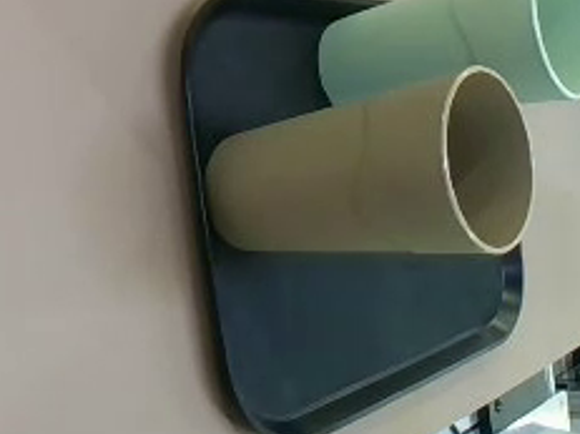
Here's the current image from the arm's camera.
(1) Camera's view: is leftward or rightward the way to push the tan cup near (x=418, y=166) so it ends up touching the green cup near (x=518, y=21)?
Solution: Rightward
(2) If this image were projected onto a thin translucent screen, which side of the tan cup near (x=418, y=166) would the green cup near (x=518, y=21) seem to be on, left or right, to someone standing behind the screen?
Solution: Left
